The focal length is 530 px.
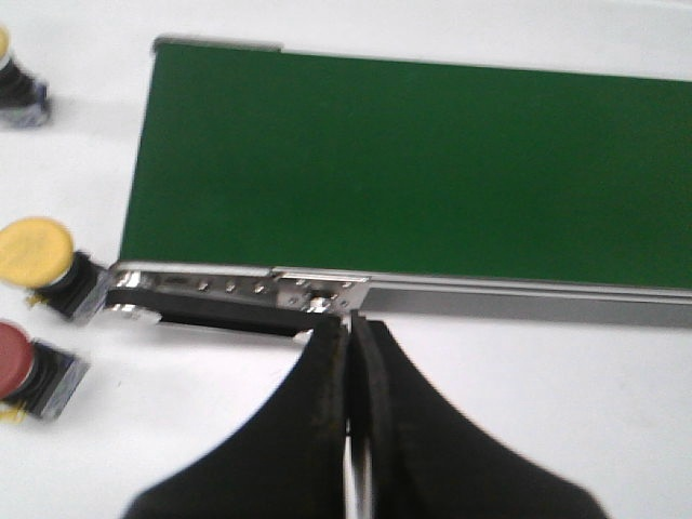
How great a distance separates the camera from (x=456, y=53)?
43.2cm

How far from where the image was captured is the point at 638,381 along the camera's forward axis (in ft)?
1.111

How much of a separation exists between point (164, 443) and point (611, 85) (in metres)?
0.347

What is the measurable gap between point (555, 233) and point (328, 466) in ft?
0.852

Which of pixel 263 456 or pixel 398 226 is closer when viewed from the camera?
pixel 263 456

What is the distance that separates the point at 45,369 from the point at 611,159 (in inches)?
13.19

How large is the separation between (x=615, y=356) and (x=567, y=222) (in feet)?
0.353

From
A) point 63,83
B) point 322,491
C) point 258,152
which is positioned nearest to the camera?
point 322,491

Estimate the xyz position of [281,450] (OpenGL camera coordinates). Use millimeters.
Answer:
(-8, -28, -69)

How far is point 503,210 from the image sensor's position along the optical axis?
0.983 feet

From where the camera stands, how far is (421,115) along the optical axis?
12.65 inches

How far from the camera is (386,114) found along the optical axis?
31.9cm

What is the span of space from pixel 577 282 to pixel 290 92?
0.196 m

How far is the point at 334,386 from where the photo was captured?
0.090 metres

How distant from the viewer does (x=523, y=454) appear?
0.314 m

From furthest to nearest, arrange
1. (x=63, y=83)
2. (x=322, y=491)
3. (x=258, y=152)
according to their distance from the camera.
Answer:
(x=63, y=83) > (x=258, y=152) > (x=322, y=491)

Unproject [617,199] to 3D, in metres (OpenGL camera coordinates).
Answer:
(0.157, 0.021, -0.310)

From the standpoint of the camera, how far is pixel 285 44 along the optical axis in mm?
417

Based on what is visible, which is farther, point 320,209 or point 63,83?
point 63,83

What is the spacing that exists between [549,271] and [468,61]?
0.708 ft

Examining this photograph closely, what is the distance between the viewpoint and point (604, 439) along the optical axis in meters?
0.322

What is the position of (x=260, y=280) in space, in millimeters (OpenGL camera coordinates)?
(-45, -23, -272)

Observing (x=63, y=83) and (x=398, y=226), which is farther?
(x=63, y=83)
